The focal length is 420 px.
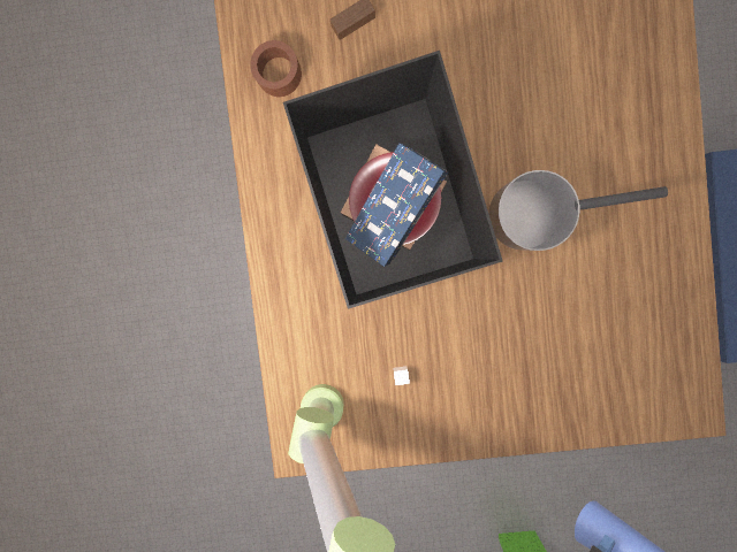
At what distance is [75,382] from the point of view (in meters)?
1.91

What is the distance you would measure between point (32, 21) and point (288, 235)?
184.9 centimetres

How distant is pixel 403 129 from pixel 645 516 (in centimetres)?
203.2

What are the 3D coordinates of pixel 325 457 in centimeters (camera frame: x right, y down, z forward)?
(-7.3, 30.8, 70.8)

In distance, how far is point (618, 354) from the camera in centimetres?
98.7

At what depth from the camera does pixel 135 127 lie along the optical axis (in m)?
1.85

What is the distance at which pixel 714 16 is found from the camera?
1.75 m

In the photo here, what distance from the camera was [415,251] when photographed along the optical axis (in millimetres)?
987

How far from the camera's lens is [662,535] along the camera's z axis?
6.109 feet

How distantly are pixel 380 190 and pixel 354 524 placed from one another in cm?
57.4

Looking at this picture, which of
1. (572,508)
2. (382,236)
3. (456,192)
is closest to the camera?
(382,236)

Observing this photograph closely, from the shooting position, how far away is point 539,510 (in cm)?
187.4

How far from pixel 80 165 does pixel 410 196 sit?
1762 mm

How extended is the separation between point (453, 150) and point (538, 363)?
21.28 inches

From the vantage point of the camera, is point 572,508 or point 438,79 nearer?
point 438,79

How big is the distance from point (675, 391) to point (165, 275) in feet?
6.19

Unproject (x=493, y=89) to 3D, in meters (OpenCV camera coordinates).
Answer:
(0.289, -0.434, 0.966)

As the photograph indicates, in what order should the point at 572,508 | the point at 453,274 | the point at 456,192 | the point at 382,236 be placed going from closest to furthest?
the point at 453,274
the point at 382,236
the point at 456,192
the point at 572,508

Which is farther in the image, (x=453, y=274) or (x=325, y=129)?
(x=325, y=129)

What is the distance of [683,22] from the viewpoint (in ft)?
3.10

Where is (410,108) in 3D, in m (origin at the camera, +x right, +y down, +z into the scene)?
(0.098, -0.390, 0.971)

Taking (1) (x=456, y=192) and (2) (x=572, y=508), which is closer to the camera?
(1) (x=456, y=192)

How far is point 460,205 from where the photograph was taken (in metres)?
0.95
